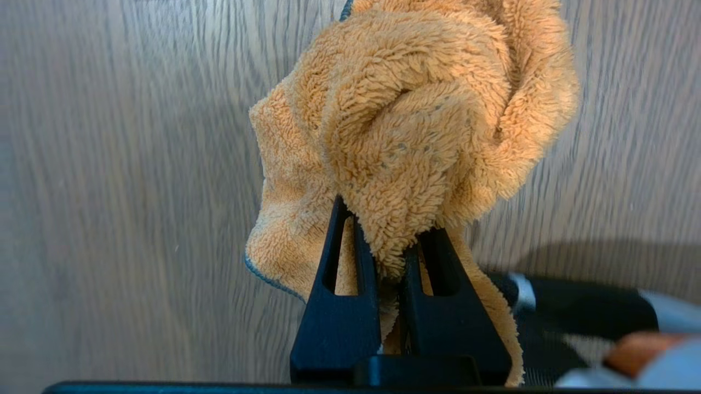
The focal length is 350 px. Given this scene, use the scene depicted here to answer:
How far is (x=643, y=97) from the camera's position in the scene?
8.99 inches

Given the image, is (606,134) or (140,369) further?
(140,369)

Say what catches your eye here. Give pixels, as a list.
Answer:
- cloth (415, 126)

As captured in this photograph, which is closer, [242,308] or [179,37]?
[179,37]

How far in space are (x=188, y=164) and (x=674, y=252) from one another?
0.369 meters

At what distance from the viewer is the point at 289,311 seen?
0.950ft

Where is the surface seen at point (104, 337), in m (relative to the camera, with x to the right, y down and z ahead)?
(-0.219, 0.129, 0.315)

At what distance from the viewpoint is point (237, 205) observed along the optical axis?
0.271 m

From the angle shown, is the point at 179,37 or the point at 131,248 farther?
the point at 131,248

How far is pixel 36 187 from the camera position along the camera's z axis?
28.4 cm

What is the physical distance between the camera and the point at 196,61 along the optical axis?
0.247m

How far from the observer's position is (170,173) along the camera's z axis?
270 millimetres

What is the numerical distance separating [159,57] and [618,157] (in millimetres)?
331

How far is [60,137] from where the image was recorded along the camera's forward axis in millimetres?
271

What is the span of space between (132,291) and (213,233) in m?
0.096

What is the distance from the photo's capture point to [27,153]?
0.911ft

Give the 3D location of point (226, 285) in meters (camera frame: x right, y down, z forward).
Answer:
(-0.099, 0.075, 0.289)

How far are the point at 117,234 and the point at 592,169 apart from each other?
0.368 m
